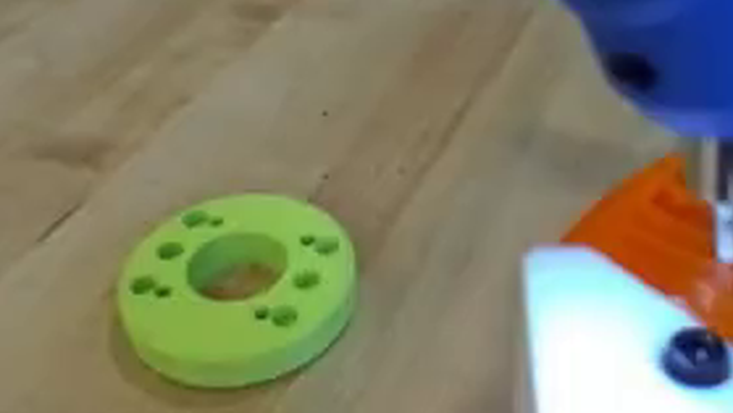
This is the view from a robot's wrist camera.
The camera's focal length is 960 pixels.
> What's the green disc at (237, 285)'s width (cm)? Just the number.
8.7
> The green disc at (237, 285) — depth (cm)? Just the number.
37.8
